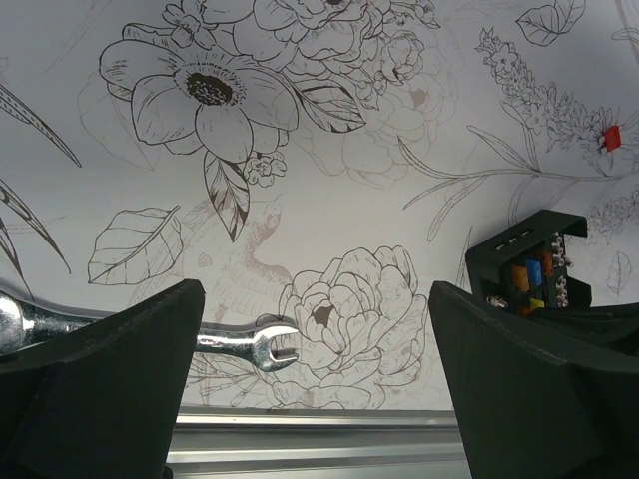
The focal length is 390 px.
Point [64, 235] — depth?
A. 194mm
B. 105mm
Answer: A
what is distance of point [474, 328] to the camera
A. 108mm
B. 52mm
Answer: A
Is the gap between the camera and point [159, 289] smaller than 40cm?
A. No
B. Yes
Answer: B
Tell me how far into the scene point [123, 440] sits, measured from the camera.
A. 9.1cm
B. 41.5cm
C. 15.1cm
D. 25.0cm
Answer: A
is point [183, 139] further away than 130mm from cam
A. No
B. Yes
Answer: B
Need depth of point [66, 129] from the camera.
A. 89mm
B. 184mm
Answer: B
